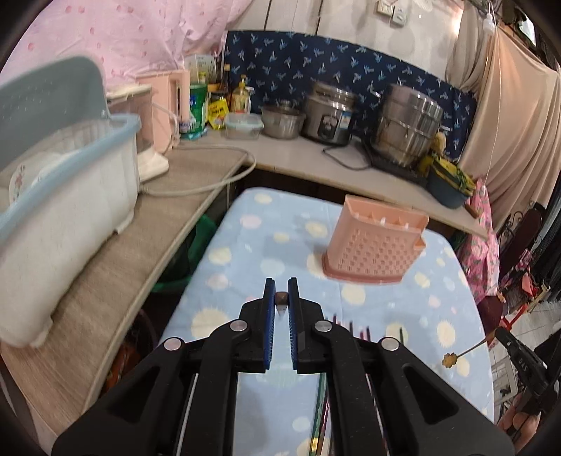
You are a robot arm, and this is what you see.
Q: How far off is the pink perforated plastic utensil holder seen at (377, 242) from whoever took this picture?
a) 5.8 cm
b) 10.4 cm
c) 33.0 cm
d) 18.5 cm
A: c
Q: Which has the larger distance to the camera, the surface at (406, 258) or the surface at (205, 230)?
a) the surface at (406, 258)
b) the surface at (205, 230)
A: b
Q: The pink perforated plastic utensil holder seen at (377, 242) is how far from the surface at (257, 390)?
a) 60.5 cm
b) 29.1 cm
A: b
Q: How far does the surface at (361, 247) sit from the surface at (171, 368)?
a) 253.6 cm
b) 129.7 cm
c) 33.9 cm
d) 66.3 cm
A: c
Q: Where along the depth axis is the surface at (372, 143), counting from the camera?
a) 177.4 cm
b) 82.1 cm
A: b
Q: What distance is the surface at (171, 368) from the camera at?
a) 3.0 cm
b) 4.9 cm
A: b
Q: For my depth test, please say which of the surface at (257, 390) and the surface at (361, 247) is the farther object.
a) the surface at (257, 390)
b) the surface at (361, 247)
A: b
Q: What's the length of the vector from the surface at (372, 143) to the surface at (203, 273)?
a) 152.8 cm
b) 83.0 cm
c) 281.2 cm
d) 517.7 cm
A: b
